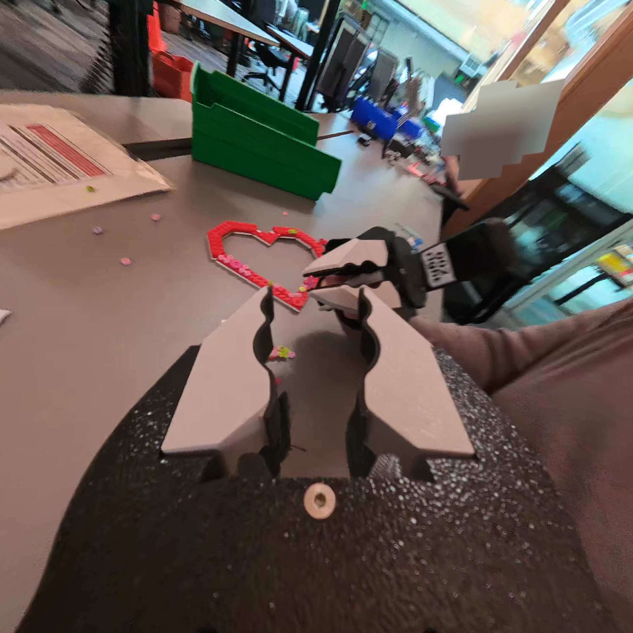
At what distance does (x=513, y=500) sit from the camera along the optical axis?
0.175 ft

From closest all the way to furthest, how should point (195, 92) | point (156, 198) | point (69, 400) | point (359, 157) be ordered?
point (69, 400) < point (156, 198) < point (195, 92) < point (359, 157)

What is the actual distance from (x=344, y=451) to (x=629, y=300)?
1.266 ft

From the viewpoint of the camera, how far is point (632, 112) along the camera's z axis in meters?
3.09

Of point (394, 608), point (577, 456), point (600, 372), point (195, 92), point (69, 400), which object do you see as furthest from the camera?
point (195, 92)

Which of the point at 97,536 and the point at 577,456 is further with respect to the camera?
the point at 577,456

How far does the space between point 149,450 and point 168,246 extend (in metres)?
0.34

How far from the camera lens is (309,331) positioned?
351 mm

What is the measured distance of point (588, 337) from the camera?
31.4cm

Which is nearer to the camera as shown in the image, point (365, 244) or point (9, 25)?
point (365, 244)

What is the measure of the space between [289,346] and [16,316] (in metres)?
0.24

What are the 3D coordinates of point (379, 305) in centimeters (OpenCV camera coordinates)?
(2.8, -0.5, 11.6)

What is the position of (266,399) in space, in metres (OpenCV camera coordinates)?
(-0.014, 0.023, 0.074)

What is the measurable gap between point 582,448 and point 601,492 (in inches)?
1.42

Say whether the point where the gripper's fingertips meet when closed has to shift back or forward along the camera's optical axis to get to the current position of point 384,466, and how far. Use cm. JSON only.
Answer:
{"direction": "back", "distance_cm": 9.4}

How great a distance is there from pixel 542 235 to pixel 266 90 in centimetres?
451.7

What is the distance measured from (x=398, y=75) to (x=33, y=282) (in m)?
4.16

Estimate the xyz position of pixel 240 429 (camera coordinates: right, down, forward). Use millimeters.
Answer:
(-19, 28, 66)

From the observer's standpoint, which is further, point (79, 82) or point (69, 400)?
point (79, 82)

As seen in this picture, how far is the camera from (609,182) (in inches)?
118.02

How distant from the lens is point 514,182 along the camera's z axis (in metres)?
1.35

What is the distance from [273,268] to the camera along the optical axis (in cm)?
39.9

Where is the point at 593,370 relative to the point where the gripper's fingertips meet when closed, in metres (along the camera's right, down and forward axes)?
(0.294, 0.072, 0.129)

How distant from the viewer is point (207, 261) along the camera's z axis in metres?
0.35

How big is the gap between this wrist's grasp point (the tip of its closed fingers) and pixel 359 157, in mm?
1185

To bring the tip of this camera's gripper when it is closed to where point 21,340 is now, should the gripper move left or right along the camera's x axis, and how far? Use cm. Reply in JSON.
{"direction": "left", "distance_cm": 23.5}

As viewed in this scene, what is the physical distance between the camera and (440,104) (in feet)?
15.23
